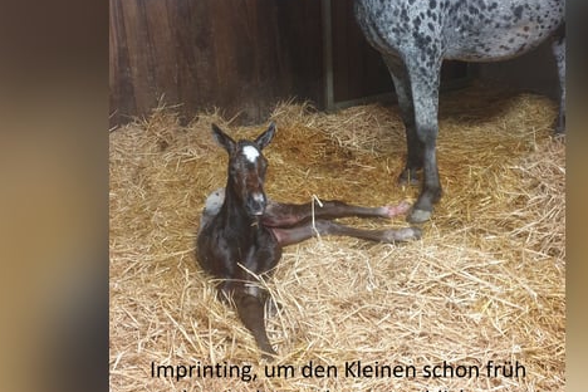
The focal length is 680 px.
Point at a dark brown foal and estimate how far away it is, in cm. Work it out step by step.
Pixel: (266, 229)
Opposite edges: (196, 249), (407, 204)
Size in the image = √((407 − 196)² + (249 − 204)²) = 216 px
Real size ≈ 92.1 cm
Depth = focal length × real size / size in the image = 680 × 92.1 / 216 = 289.9 cm
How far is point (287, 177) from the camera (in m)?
2.96
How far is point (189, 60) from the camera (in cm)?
309.7
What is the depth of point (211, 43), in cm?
313.2
